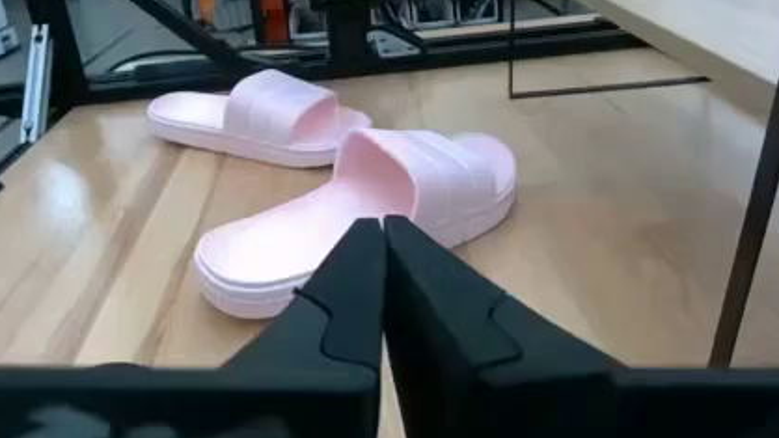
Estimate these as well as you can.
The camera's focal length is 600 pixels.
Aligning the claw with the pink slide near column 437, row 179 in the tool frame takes 6 centimetres right and 10 centimetres down.
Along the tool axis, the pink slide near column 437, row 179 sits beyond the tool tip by 25 centimetres.
